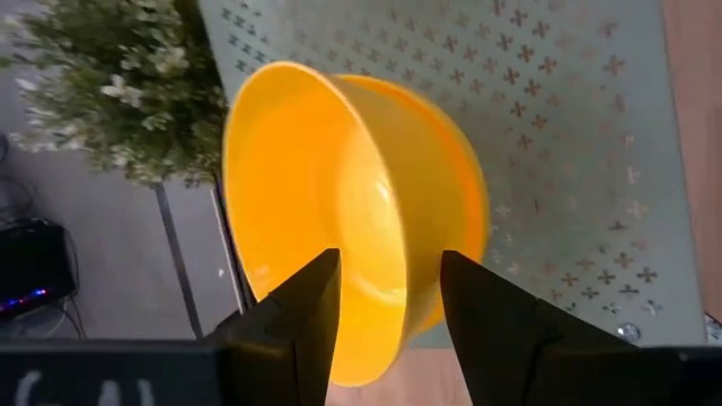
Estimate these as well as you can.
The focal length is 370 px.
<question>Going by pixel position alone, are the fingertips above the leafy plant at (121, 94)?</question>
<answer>no</answer>
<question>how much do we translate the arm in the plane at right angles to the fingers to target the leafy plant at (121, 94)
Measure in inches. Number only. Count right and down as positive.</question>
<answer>(-6.5, -1.7)</answer>
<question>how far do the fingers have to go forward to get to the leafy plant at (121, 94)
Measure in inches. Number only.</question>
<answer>5.6</answer>
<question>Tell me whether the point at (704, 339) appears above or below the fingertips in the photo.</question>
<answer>below</answer>
